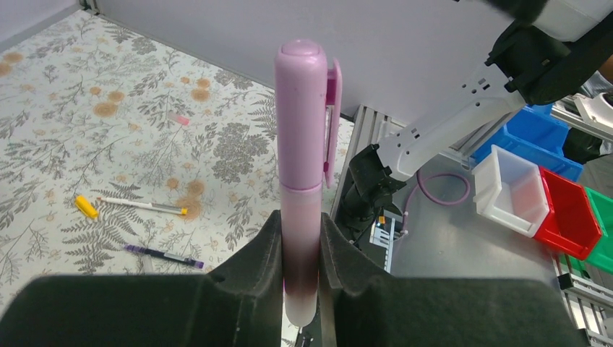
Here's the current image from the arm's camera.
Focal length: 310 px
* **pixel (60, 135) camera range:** 52.6 cm
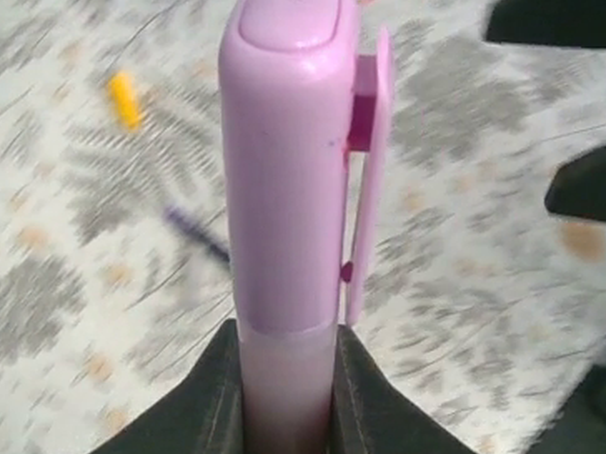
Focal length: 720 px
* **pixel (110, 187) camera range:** 48.6 cm
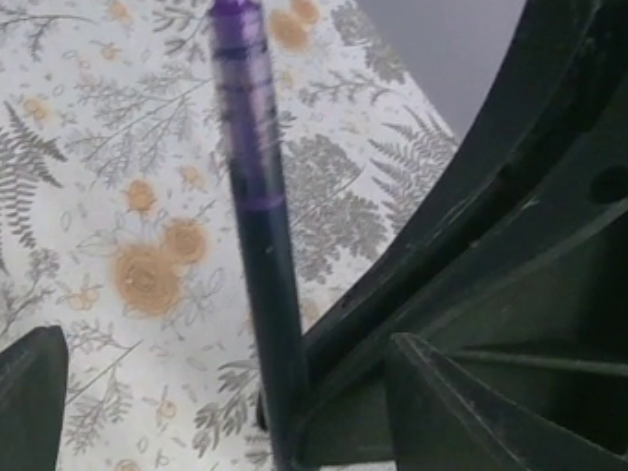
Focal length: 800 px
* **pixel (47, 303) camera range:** 41.3 cm
